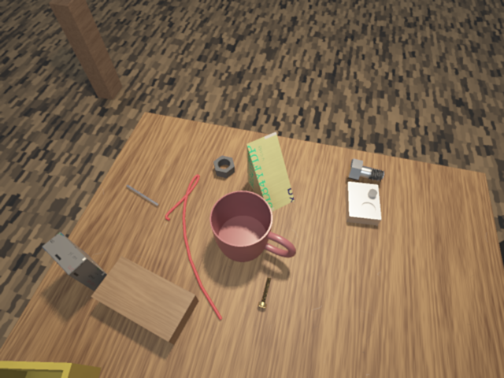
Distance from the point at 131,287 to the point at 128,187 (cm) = 17.8 centimeters
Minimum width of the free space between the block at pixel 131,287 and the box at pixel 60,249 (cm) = 0.8 centimeters
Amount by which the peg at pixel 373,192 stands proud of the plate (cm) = 0.8 centimeters
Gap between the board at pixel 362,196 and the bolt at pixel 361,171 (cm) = 0.8 centimeters
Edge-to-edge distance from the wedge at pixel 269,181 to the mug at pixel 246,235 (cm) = 2.3 centimeters
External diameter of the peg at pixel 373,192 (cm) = 1.3 centimeters
